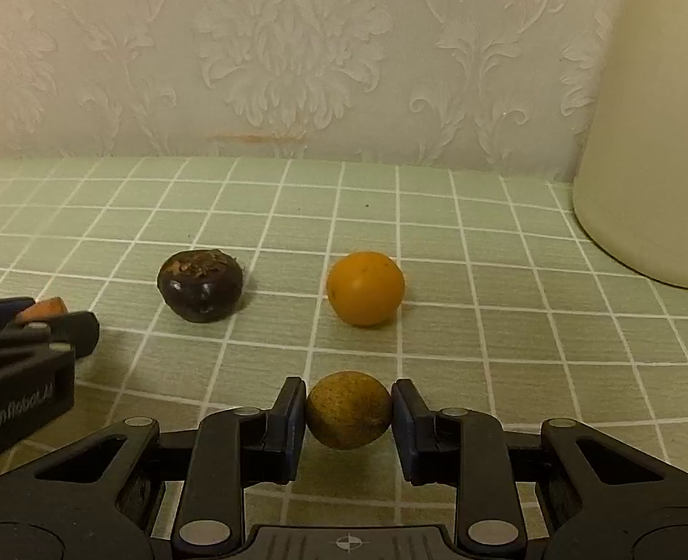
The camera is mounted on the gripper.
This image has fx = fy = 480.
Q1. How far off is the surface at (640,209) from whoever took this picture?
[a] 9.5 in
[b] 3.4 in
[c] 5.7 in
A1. [a] 9.5 in

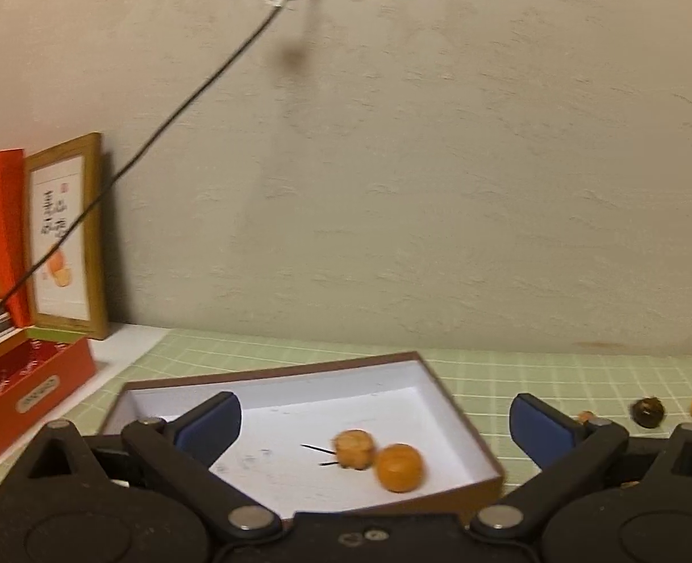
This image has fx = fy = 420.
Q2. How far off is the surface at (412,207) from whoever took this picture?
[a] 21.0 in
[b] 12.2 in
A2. [a] 21.0 in

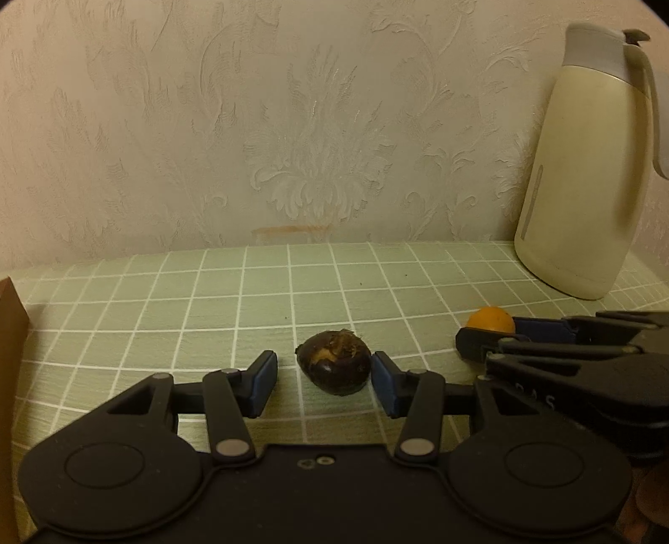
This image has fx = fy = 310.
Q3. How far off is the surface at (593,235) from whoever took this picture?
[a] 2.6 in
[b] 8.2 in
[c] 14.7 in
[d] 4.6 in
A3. [b] 8.2 in

